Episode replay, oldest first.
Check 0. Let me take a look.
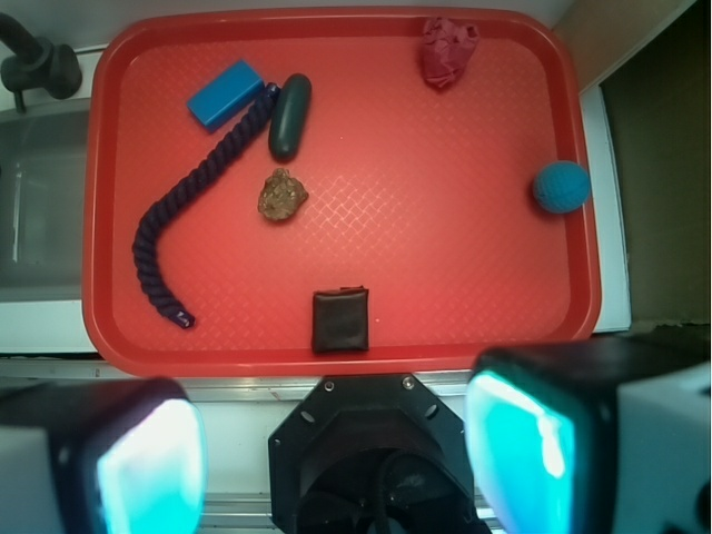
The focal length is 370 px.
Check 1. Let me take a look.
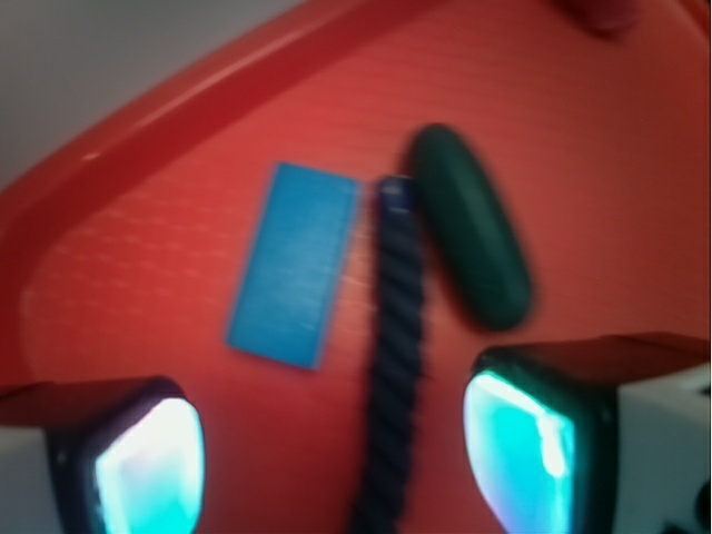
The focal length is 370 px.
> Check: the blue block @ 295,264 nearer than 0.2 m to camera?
yes
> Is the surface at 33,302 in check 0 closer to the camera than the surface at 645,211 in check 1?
no
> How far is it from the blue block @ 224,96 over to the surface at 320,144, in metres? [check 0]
about 0.087 m
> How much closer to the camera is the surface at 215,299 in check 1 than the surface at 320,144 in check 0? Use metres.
0.181 m
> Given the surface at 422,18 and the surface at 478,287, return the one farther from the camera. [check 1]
the surface at 422,18
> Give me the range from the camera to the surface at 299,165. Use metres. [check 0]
about 0.302 m
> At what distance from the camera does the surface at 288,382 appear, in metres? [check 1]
about 0.120 m
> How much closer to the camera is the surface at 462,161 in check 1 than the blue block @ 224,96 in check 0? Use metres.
0.180 m
